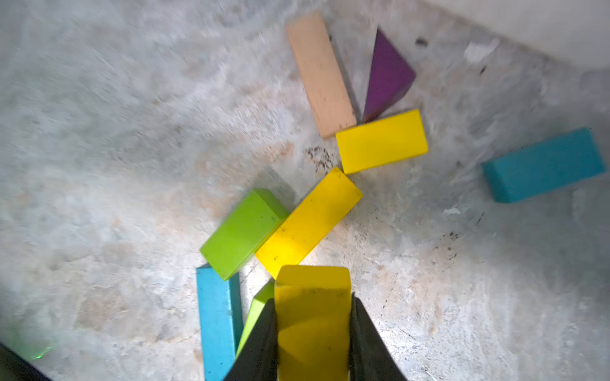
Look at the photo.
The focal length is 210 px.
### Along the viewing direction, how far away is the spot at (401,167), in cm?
16.7 centimeters

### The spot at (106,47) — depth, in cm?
21.0 centimeters

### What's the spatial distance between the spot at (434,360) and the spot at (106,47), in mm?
388 millimeters

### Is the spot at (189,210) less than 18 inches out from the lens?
yes

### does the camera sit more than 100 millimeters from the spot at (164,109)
yes

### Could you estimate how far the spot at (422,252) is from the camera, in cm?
16.3 centimeters

